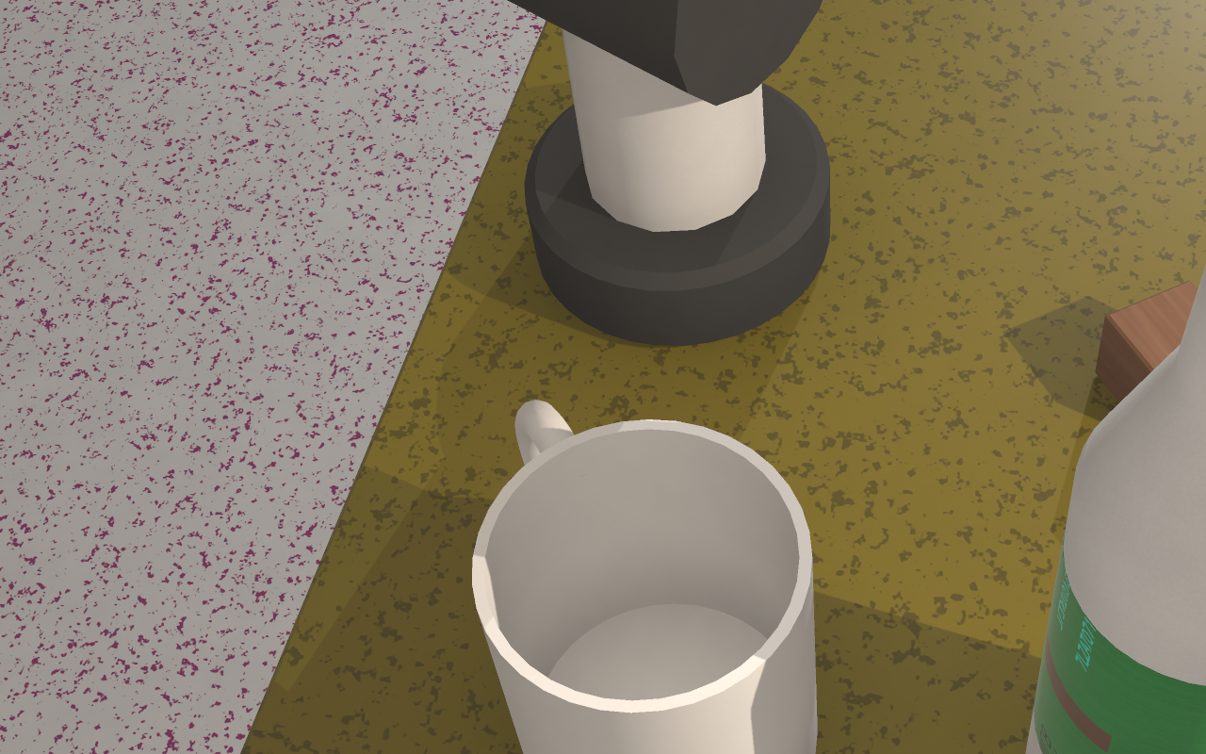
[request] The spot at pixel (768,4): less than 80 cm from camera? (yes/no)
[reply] yes
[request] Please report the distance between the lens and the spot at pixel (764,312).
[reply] 56.5 cm
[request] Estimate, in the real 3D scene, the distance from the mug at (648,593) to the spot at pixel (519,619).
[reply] 5.3 cm
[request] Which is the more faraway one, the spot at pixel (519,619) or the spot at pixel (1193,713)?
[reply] the spot at pixel (519,619)
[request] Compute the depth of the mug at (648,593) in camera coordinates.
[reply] 50.5 cm
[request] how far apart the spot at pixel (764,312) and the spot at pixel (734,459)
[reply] 13.4 cm
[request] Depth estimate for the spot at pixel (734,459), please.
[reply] 43.9 cm
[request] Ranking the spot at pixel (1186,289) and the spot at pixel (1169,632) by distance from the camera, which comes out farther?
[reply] the spot at pixel (1186,289)
